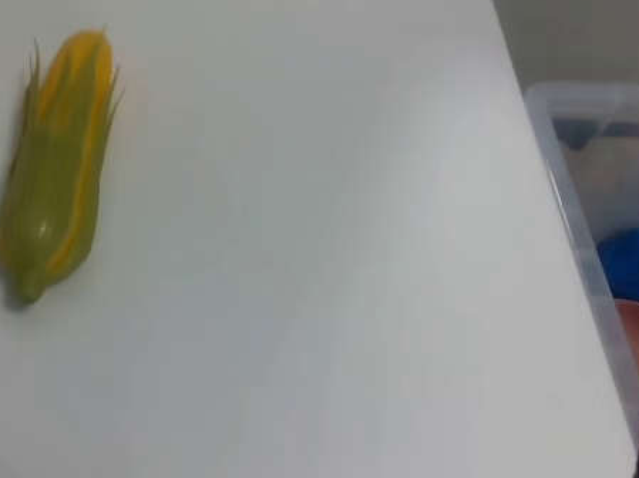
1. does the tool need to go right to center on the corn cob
No
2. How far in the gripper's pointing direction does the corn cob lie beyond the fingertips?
~33.6 cm
